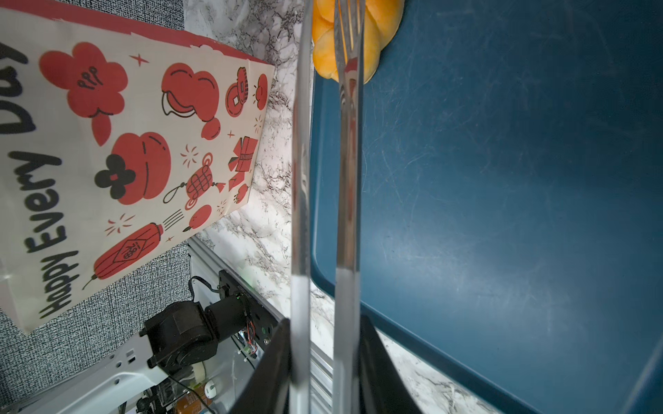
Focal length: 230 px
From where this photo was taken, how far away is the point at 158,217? 248 millimetres.
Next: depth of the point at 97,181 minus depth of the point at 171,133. -34 millimetres.
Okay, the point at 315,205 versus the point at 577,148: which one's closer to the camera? The point at 577,148.
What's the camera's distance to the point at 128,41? 159 millimetres.
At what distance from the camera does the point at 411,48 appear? 184 millimetres.
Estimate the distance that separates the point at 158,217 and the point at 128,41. 154 millimetres.
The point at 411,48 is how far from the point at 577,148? 125 millimetres.
